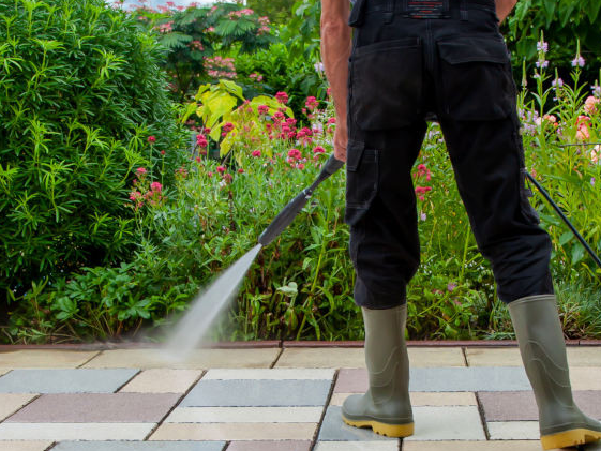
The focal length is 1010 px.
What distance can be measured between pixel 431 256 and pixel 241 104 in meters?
1.70

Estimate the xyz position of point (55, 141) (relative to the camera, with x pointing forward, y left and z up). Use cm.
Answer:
(409, 97, 33)

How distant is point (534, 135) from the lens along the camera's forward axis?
4.19 meters

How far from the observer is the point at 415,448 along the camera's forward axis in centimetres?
251

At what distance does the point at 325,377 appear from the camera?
3.32 m

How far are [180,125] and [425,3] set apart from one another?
272 centimetres

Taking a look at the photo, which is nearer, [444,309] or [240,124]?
[444,309]

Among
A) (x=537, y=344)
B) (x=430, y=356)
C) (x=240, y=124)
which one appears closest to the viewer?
(x=537, y=344)

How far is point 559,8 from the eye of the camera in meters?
7.66

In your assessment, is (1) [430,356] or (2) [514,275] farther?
(1) [430,356]

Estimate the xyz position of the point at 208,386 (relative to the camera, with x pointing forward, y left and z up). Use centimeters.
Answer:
(325, 29, -51)

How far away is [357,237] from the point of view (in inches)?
99.1

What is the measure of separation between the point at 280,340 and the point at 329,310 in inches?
9.9

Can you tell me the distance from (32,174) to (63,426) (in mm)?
1497

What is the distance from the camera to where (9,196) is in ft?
13.3

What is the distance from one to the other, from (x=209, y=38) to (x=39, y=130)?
10850 millimetres

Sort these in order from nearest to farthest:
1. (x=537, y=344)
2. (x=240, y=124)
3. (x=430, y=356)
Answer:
(x=537, y=344)
(x=430, y=356)
(x=240, y=124)

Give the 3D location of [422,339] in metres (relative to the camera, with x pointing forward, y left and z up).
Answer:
(3.99, -0.49, -0.45)

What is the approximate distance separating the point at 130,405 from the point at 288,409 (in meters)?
0.48

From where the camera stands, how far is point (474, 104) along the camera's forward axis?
2.30 m

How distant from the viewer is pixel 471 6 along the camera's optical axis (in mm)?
2311

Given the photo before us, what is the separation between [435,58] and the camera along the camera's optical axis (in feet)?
7.51

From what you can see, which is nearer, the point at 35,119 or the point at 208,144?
the point at 35,119
